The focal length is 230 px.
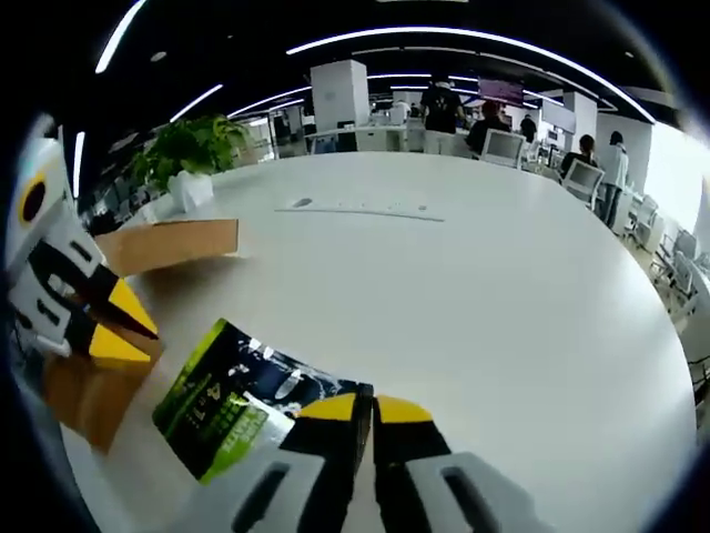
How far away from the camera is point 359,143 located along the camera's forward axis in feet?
8.806

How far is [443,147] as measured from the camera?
2151 millimetres

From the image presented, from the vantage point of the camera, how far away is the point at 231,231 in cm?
23.7

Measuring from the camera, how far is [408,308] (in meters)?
0.190

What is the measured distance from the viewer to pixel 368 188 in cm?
43.9

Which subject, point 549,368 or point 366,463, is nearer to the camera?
point 366,463

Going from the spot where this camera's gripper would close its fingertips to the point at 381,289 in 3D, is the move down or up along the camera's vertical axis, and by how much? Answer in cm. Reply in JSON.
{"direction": "up", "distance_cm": 5.3}

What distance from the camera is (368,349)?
0.532 feet

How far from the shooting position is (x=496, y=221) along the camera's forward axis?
0.304 m

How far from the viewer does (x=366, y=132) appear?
2.567 metres

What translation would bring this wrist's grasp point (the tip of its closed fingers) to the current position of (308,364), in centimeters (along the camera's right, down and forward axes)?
(-5.1, 0.0, 2.8)

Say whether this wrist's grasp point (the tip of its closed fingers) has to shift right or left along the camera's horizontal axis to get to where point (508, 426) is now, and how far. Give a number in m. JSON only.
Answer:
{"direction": "right", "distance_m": 0.077}

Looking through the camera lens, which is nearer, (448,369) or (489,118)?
(448,369)

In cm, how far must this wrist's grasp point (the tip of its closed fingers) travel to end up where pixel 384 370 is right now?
2.1

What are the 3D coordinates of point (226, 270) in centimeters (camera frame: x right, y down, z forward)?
(-17.2, -2.0, 25.6)

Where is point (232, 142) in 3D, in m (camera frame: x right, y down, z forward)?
(-0.380, -0.413, 0.498)

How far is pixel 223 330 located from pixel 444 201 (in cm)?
37.0

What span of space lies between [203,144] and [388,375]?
27.24 inches

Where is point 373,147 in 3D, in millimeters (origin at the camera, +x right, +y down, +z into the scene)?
(108, -1819, 2667)

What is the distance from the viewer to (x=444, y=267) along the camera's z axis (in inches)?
8.96

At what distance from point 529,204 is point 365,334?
1.422 feet

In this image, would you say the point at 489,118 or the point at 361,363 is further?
the point at 489,118

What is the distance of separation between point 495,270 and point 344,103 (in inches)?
220.30

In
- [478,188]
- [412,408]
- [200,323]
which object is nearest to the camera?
[412,408]

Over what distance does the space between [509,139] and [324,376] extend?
2.570 metres

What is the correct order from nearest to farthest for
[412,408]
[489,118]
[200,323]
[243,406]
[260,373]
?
1. [412,408]
2. [243,406]
3. [260,373]
4. [200,323]
5. [489,118]

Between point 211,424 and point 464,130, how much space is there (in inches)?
117.71
